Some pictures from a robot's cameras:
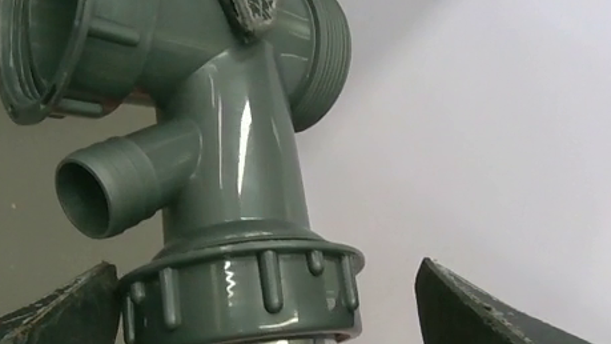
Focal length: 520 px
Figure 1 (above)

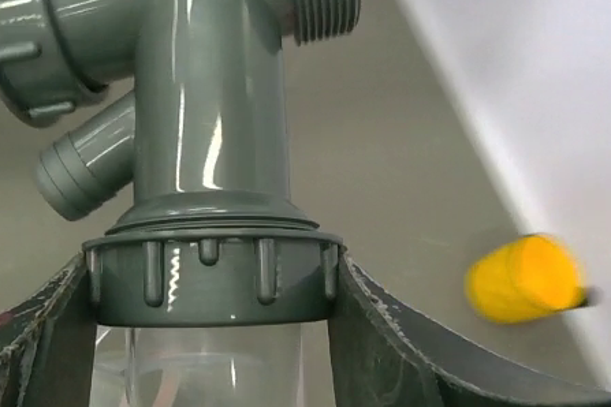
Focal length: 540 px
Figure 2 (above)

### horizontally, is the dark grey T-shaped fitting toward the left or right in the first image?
Left

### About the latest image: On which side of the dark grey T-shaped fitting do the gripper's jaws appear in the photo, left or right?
Right

